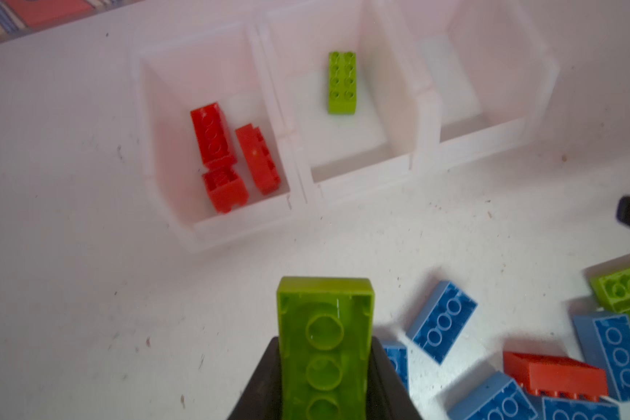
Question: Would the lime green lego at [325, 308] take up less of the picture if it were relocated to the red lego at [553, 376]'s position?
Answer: yes

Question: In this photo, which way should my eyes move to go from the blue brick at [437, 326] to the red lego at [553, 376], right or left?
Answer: right

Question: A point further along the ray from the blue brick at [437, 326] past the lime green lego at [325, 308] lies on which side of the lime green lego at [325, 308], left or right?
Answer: left

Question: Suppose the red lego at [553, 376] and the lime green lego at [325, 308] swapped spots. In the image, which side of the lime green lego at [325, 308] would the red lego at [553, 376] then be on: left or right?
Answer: left

